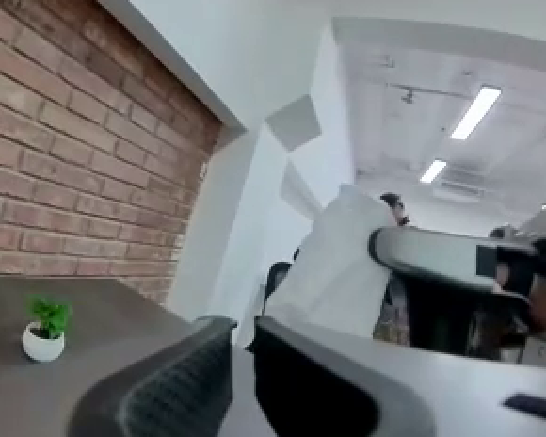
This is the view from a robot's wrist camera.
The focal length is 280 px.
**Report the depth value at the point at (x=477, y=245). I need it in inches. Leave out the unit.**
6.1

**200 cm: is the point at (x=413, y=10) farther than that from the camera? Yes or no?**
No.

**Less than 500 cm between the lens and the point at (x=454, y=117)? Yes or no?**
Yes.

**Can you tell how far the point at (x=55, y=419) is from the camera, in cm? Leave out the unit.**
24.3

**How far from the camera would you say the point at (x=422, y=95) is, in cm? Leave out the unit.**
302.7

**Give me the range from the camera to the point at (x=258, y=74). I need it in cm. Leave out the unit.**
109.3

